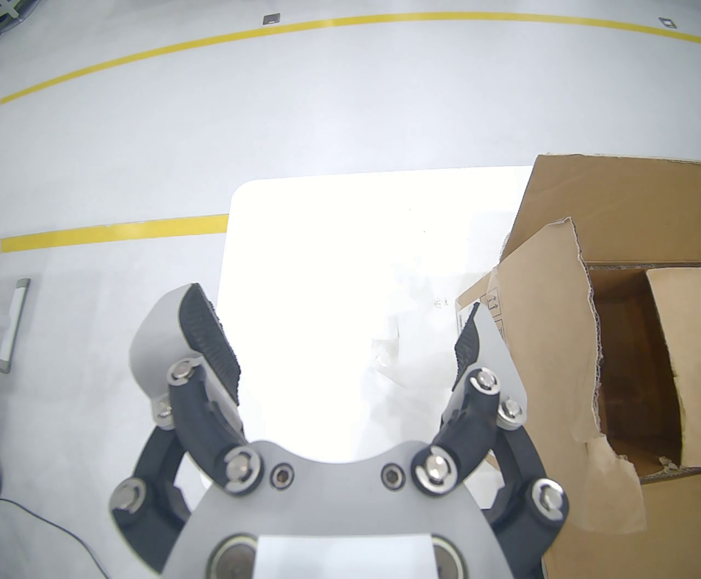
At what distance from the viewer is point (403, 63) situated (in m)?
1.425

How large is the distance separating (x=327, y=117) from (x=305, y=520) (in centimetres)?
163.2

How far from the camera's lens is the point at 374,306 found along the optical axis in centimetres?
46.2

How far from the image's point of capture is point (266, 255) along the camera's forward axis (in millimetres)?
502

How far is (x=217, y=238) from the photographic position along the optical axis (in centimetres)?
122.5

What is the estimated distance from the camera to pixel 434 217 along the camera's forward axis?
498mm

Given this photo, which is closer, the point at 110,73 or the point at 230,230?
the point at 230,230

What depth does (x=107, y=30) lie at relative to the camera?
70.82 inches

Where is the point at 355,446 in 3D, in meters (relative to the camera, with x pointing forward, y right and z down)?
(0.402, 0.023, 0.241)

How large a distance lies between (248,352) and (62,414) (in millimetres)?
1320

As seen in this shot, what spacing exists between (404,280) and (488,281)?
0.540 ft

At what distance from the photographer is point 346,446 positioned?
0.403m

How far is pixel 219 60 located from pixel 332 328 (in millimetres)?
2032

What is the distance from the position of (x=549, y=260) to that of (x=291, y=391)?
38.9 centimetres

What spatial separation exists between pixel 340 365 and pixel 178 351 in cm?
37.1

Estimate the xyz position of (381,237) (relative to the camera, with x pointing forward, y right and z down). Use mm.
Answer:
(496, 77, -102)

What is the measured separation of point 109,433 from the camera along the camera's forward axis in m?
1.026

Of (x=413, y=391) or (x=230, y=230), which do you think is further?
(x=230, y=230)

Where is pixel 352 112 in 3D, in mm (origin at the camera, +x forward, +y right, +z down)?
(1353, 65, -947)

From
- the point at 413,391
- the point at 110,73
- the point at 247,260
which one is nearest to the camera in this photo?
the point at 413,391

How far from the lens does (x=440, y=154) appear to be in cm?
124.3

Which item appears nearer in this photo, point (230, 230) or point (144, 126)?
point (230, 230)

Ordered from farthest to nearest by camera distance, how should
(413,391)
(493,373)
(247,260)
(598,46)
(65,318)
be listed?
(598,46)
(65,318)
(247,260)
(413,391)
(493,373)
